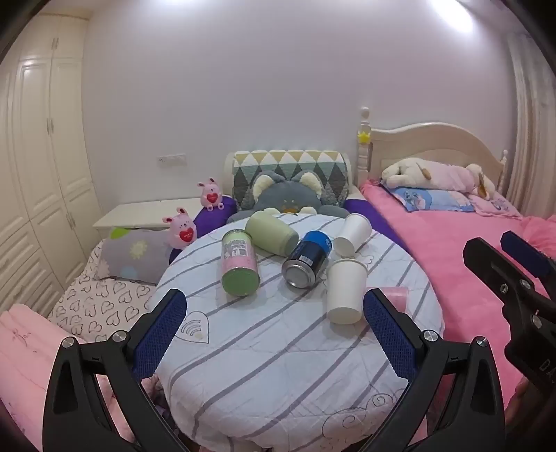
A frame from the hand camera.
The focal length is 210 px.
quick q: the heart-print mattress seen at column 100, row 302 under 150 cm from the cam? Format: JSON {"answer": true}
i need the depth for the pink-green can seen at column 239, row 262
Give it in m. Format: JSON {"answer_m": 0.351}
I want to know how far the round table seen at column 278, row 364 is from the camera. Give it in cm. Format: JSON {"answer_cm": 24.6}
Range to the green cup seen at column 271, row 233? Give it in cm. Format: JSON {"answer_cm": 45.6}
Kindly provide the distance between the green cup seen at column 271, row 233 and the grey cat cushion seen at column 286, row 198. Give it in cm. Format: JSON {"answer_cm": 64.6}
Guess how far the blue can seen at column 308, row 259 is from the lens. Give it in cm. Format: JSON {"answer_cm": 36.5}
